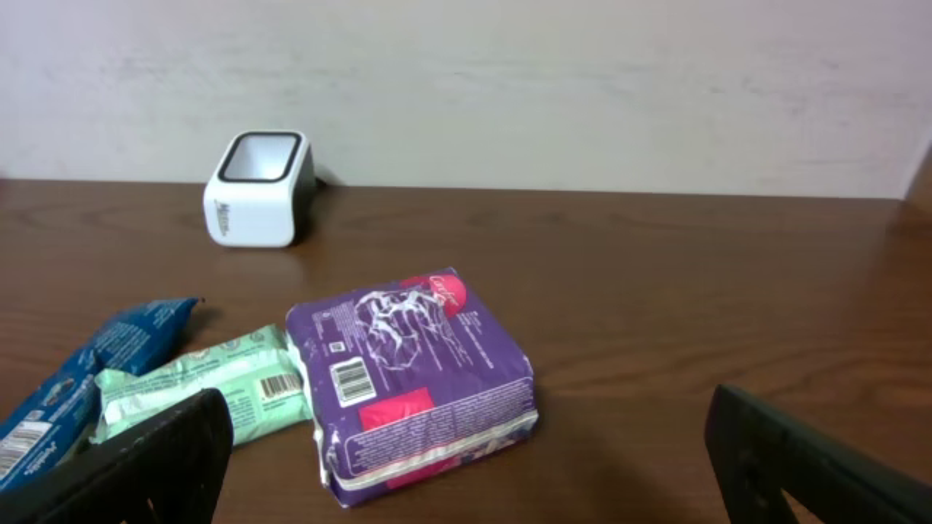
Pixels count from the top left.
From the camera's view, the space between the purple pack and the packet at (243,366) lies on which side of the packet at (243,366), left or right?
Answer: right
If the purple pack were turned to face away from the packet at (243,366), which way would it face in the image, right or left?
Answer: right
